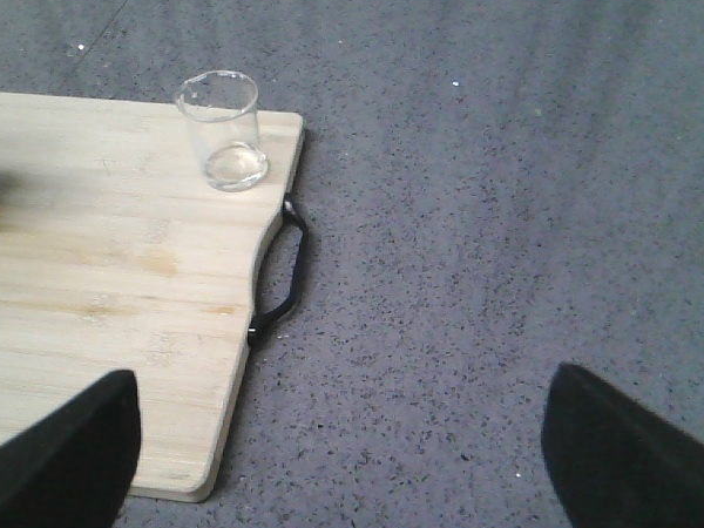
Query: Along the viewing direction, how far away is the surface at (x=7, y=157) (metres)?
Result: The surface at (x=7, y=157) sits about 0.395 metres away.
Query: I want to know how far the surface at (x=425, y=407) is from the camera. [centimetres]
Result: Roughly 29.8 centimetres.
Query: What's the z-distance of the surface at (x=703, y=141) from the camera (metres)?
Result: 0.437 metres, roughly.
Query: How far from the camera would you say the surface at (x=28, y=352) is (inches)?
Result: I'd say 11.7 inches.
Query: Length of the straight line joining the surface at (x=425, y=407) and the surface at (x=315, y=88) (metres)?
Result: About 0.294 metres, straight-line.
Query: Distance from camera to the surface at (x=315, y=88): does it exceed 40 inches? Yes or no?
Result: no
